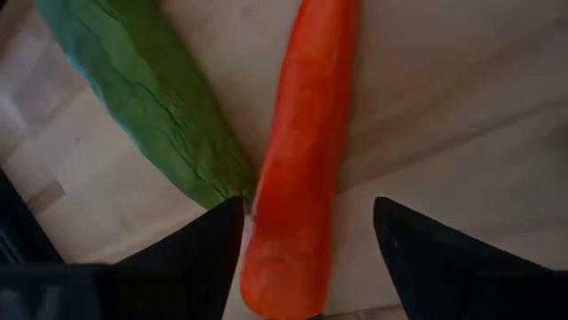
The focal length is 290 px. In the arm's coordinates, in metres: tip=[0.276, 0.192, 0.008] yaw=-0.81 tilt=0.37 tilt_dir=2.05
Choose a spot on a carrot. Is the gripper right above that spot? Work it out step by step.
Carrot: at (296, 151)
Where the gripper would land: (312, 212)
Offset right in the picture ≈ -0.006 m
Offset up in the picture ≈ 0.023 m
Picture right, in the arm's axes = (cos(yaw), sin(yaw)) = (cos(-0.81), sin(-0.81)) = (0.689, -0.724)
Picture up, in the arm's axes = (-sin(yaw), cos(yaw)) = (0.724, 0.689)
Move = offset right × picture right + offset up × picture up = -0.006 × (0.689, -0.724) + 0.023 × (0.724, 0.689) = (0.013, 0.020) m
Target = tip + move = (0.276, 0.192) + (0.013, 0.020) = (0.289, 0.212) m
Distance to move = √(0.013² + 0.020²) = 0.024 m
Lined up (within 0.02 m)? 0.024 ≥ 0.02, so no
